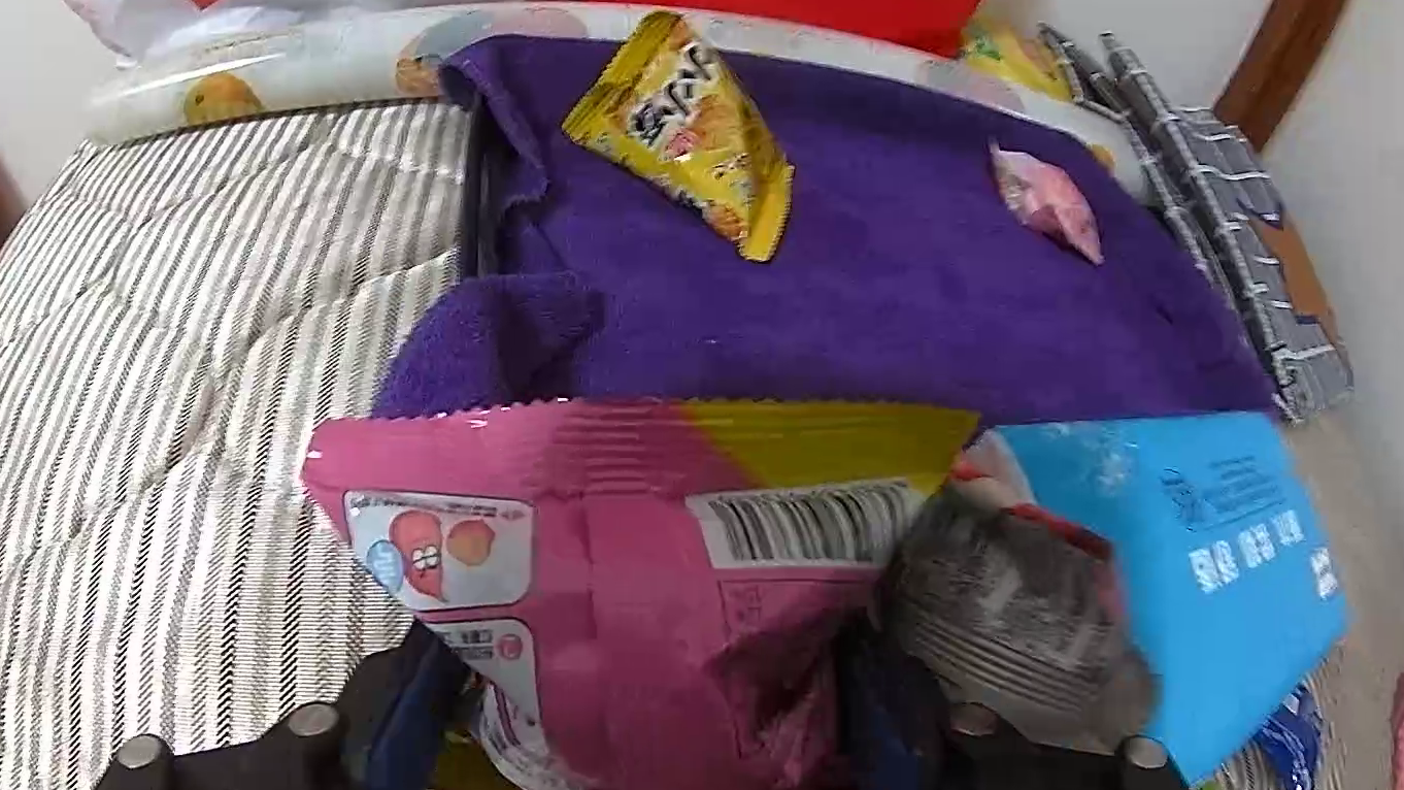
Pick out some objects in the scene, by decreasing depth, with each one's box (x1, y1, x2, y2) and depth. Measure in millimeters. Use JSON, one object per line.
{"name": "yellow snack bag", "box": [960, 18, 1071, 101], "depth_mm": 322}
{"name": "small pink candy packet", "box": [991, 143, 1103, 265], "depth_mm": 249}
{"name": "purple towel", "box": [376, 36, 1270, 425], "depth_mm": 217}
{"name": "yellow snack bag", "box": [562, 10, 794, 261], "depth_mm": 189}

